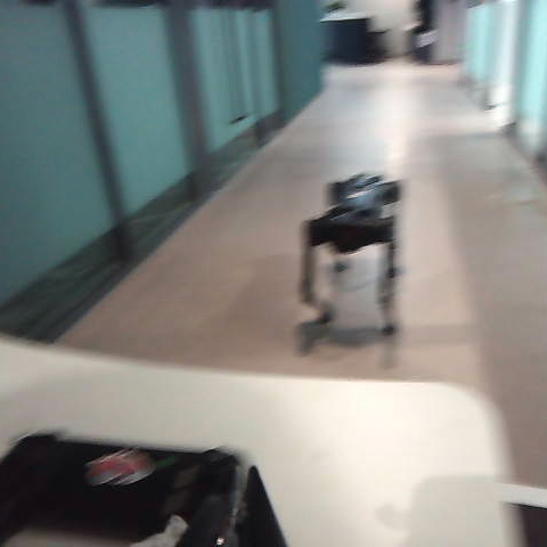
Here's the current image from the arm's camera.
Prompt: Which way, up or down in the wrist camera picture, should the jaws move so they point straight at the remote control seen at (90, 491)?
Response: down

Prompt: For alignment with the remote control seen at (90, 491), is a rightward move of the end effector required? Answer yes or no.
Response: no

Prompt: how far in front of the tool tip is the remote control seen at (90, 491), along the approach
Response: 202 mm

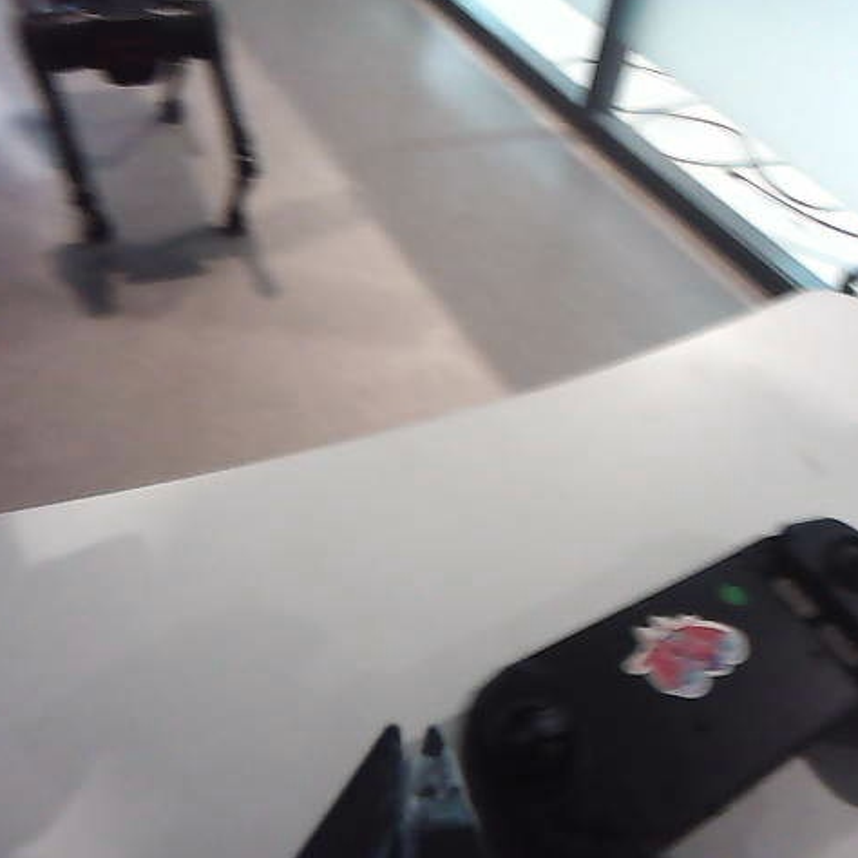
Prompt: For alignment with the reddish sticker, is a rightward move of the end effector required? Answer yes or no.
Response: yes

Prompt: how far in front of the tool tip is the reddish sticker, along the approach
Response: 182 mm

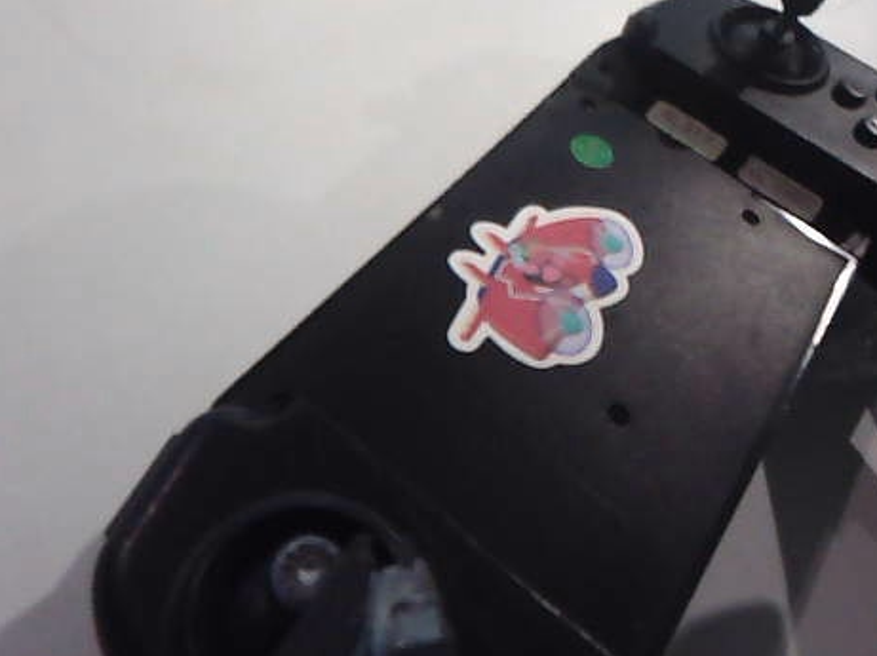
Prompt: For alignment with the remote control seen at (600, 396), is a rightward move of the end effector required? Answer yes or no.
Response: yes

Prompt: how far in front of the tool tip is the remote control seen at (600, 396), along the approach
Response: 60 mm

